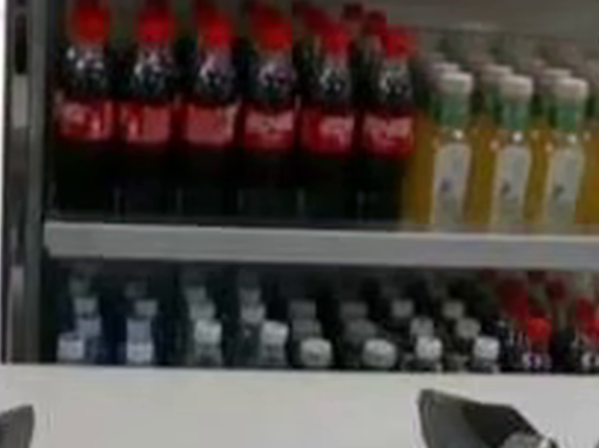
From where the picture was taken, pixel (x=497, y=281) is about 4.7 feet away.
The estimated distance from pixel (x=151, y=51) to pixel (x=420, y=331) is 1.6 feet.
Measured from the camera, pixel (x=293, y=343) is 4.1 feet away.
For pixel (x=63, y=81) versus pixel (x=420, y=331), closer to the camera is pixel (x=63, y=81).
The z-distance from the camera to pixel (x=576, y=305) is 4.4 feet.
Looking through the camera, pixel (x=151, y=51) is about 3.7 feet away.
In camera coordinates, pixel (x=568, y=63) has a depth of 4.4 feet.
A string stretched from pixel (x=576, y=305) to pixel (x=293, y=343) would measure 1.3 feet.
